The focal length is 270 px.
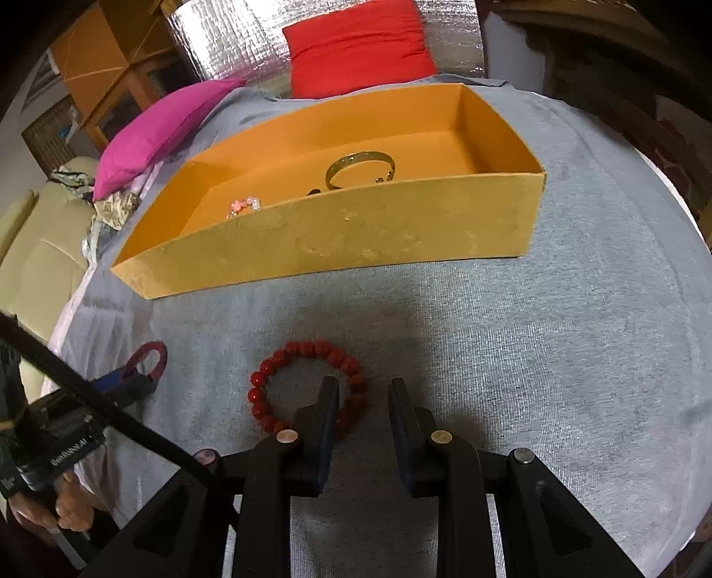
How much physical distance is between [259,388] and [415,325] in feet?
0.306

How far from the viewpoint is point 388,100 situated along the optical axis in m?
0.220

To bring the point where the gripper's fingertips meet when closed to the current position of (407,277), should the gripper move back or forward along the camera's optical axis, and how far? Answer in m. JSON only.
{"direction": "forward", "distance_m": 0.031}

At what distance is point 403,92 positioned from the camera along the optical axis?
21.0cm

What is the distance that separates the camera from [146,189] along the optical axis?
49.4 cm

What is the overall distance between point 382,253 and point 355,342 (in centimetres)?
5.4

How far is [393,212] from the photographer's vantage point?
0.423 ft

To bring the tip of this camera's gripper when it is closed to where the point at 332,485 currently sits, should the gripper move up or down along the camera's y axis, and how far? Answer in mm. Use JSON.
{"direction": "down", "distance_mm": 46}

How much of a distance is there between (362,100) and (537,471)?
31.9 cm

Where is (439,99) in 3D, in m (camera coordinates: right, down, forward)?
(0.082, -0.222, 0.210)

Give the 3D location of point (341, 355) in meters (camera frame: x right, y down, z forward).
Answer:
(-0.010, 0.022, 0.140)

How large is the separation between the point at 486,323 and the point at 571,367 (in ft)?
0.179

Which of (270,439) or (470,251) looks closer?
(270,439)

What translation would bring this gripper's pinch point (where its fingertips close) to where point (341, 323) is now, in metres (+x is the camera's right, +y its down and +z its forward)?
(-0.012, -0.031, 0.027)

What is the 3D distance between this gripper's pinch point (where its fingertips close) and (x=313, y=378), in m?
0.030

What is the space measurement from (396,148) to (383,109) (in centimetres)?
5.0

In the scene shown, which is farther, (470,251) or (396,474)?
(470,251)

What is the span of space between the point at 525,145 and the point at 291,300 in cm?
17.2

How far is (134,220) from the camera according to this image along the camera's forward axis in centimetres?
41.6

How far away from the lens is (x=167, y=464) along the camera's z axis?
134 mm

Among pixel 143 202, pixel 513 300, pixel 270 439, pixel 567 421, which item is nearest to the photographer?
pixel 270 439

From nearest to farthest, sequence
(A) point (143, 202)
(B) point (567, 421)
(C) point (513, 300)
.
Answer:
(B) point (567, 421), (C) point (513, 300), (A) point (143, 202)

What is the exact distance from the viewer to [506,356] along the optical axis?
0.122 m

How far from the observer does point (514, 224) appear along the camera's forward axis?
12.4 centimetres

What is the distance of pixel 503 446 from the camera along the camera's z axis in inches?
4.02

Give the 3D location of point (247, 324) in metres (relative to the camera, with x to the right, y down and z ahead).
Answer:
(-0.076, 0.007, 0.174)

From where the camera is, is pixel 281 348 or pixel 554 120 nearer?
pixel 281 348
